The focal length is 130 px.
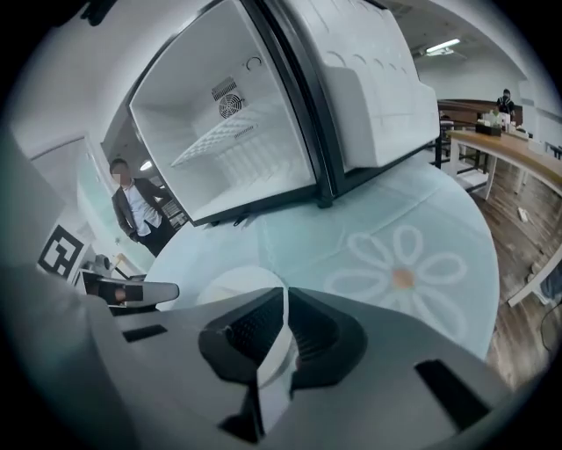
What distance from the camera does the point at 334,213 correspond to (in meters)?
0.22

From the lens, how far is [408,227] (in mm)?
138

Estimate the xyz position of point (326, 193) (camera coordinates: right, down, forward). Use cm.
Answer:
(6.7, -4.9, 21.2)

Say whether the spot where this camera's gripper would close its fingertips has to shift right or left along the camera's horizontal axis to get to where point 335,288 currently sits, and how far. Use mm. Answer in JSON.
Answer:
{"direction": "right", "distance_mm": 59}

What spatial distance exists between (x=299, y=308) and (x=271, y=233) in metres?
0.17

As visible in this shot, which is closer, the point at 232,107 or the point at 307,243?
the point at 307,243

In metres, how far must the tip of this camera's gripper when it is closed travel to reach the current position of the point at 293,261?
0.07

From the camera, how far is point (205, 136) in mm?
246

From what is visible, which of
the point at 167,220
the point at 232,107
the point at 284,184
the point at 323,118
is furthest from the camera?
the point at 167,220

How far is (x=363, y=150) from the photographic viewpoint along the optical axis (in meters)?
0.15

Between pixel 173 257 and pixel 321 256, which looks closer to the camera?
pixel 321 256

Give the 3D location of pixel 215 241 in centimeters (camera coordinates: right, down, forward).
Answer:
(-17.6, 4.5, 30.8)

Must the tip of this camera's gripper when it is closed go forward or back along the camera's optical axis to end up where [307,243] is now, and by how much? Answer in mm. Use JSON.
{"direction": "forward", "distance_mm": 86}

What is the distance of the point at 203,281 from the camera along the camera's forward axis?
21.0 cm

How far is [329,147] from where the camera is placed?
0.16 meters

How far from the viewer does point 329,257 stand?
0.522 feet

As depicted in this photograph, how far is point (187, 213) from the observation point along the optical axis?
13.76 inches

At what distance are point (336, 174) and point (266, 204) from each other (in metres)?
0.17

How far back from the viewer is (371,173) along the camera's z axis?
8.06 inches

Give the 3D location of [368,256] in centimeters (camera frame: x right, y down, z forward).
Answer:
(9.5, 3.8, 13.7)

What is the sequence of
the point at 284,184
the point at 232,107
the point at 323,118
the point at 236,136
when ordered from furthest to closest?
1. the point at 236,136
2. the point at 232,107
3. the point at 284,184
4. the point at 323,118

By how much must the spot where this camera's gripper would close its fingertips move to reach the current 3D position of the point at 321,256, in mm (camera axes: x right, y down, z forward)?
(53, -11, 58)

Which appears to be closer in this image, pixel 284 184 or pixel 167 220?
pixel 284 184

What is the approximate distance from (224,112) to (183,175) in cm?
23.7

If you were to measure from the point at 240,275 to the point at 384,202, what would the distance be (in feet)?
0.83

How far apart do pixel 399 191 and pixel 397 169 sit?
10.7 cm

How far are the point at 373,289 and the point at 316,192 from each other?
186 mm
